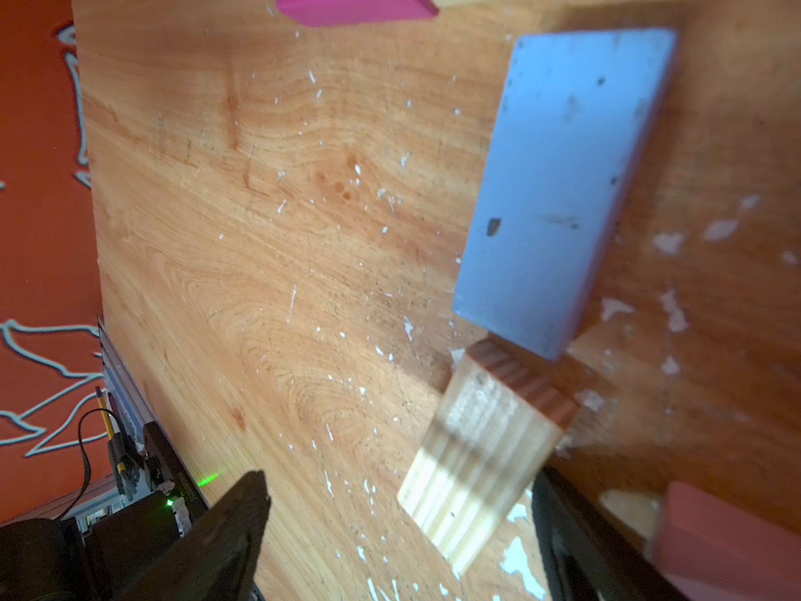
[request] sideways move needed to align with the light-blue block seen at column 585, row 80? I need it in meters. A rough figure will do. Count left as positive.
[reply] -0.03
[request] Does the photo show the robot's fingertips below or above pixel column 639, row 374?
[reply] below
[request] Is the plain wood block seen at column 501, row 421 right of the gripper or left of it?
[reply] right
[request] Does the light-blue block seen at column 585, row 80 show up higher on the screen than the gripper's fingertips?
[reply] yes
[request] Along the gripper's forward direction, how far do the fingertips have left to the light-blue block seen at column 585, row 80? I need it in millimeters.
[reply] 14
